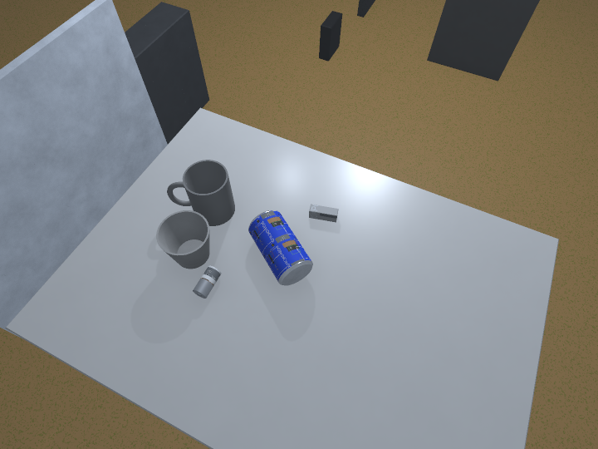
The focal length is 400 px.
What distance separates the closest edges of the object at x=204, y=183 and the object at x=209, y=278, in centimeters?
9.2
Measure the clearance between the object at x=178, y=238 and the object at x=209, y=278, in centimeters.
1.4
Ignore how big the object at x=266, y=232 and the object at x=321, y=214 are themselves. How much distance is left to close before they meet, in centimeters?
5.4
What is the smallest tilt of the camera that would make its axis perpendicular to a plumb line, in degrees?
58
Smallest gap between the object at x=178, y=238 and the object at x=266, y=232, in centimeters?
6.8
